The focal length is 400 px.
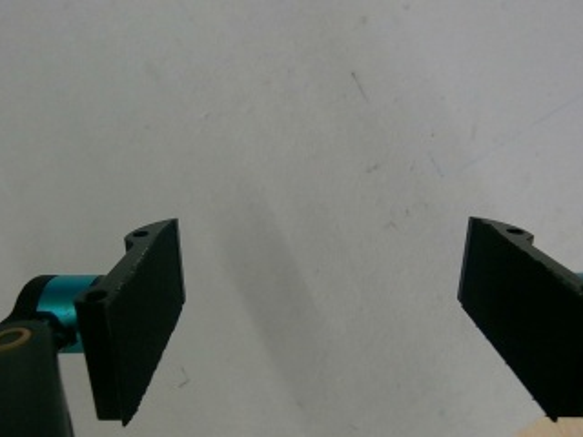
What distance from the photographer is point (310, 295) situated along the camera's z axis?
18.2 cm

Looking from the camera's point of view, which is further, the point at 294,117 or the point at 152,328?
the point at 294,117

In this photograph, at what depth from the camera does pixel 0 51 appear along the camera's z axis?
0.172 metres

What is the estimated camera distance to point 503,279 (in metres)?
0.088

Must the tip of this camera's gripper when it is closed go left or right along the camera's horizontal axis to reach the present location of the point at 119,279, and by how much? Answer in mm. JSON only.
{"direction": "left", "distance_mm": 37}

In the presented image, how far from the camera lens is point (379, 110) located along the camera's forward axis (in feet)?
0.620

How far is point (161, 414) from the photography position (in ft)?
0.570

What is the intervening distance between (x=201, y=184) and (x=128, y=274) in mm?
110

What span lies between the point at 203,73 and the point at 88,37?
54 mm

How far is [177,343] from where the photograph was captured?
0.176 m

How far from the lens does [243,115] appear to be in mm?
182

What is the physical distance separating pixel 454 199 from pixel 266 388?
0.408ft

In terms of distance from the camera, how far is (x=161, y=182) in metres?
0.178

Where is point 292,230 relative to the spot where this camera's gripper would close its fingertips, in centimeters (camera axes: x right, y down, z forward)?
(-0.5, -0.1, 7.0)

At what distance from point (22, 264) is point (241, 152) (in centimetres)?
10.9

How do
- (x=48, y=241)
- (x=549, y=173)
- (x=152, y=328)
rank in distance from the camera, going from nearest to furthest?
1. (x=152, y=328)
2. (x=48, y=241)
3. (x=549, y=173)

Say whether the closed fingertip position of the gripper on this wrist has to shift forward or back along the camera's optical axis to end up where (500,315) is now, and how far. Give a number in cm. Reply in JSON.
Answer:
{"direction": "back", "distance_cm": 2.3}

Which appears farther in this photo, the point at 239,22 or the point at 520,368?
the point at 239,22

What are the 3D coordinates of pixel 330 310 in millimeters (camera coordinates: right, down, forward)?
(18, 42, 183)

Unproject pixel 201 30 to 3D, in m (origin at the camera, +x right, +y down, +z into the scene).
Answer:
(-0.042, -0.088, 0.182)

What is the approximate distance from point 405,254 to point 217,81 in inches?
4.68

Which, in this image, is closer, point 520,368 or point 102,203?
point 520,368

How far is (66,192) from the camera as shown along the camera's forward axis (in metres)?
0.173

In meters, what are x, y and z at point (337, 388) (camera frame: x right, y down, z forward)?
(0.021, 0.078, 0.182)

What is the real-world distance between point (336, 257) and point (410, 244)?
0.118ft

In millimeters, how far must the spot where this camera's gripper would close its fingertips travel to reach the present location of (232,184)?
79

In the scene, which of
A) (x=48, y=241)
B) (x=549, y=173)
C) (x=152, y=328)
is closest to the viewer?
(x=152, y=328)
